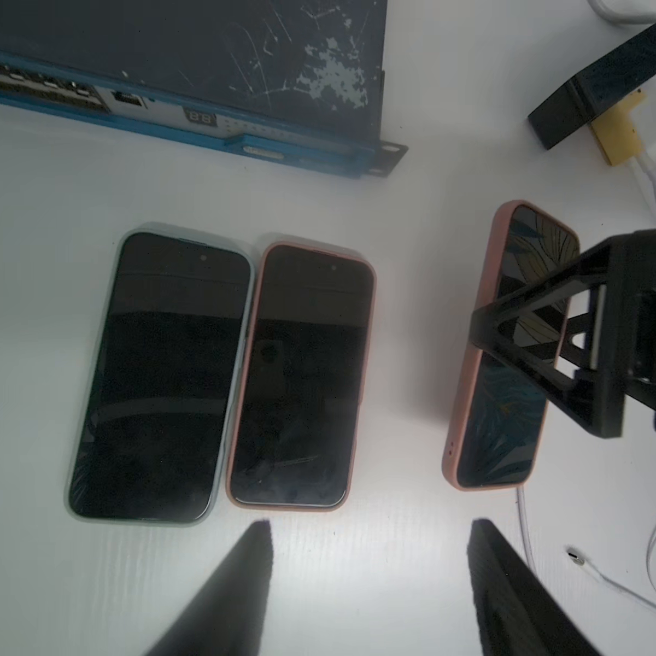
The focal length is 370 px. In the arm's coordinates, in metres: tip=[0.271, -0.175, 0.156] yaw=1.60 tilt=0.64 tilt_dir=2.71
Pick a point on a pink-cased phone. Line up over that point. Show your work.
Pink-cased phone: pixel (510, 432)
Where the gripper would land: (299, 435)
Gap right in the picture ≈ 0.109 m
Gap up in the picture ≈ 0.004 m
Picture right, in the arm's axes = (cos(yaw), sin(yaw)) = (cos(1.60), sin(1.60)) = (-0.029, 1.000)
Picture up, in the arm's axes = (-sin(yaw), cos(yaw)) = (-1.000, -0.029)
Move = gap right · picture right + gap up · picture up = 0.109 · (-0.029, 1.000) + 0.004 · (-1.000, -0.029) = (-0.007, 0.109) m
New position = tip + move = (0.271, -0.175) + (-0.007, 0.109) = (0.264, -0.066) m
Distance to move = √((-0.007)² + 0.109²) = 0.109 m
Lined up before moving (within 0.02 m)? 0.109 ≥ 0.02, so no
